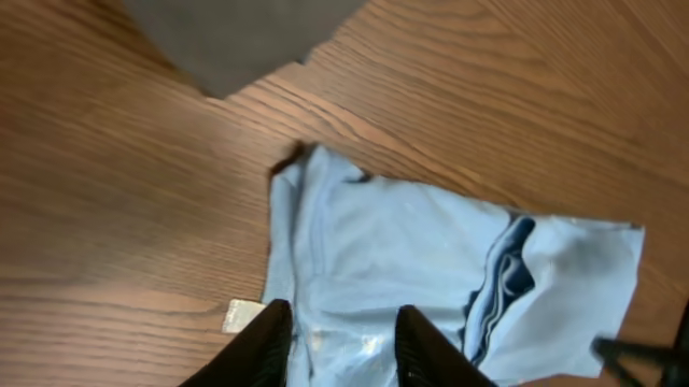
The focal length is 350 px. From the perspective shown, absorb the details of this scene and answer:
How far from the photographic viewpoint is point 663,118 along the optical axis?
15.95 inches

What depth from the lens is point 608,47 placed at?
1.124 ft

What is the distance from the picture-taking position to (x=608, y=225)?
409 millimetres

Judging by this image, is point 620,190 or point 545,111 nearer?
point 545,111

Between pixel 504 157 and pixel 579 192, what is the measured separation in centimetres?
12.5

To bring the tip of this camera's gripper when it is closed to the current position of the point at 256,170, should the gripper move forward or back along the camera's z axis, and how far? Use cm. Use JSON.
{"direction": "forward", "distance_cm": 14.3}

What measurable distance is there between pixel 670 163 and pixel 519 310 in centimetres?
28.4

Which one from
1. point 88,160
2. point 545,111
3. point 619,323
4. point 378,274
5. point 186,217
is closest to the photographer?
point 88,160

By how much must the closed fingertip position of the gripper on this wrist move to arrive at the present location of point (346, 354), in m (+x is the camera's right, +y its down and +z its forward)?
(0.001, 0.106, 0.208)

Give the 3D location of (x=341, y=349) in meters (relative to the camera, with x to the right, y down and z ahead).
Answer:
(-0.004, 0.134, 0.300)

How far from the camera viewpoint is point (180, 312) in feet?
0.788

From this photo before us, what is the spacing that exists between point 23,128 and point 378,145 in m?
0.214

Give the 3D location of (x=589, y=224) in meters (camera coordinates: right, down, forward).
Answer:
(0.277, 0.034, 0.394)

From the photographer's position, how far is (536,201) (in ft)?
1.159

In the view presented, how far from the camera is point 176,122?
0.212 meters

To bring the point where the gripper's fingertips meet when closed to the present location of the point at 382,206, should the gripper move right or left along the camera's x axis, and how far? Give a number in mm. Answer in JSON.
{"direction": "right", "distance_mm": 31}

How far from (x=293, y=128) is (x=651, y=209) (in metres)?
0.474

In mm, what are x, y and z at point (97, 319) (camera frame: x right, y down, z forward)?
(-159, 80, 221)

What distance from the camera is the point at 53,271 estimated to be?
0.674 feet

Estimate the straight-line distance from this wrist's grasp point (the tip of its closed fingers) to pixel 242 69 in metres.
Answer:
0.138

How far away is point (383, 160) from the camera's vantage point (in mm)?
275

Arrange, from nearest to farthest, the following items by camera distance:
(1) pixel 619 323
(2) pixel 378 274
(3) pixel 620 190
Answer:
(2) pixel 378 274 < (3) pixel 620 190 < (1) pixel 619 323

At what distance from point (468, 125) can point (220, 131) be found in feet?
0.658

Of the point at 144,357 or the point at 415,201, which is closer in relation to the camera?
the point at 144,357

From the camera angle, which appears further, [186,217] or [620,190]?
[620,190]

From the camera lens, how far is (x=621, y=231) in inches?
16.19

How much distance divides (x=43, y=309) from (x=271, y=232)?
0.466ft
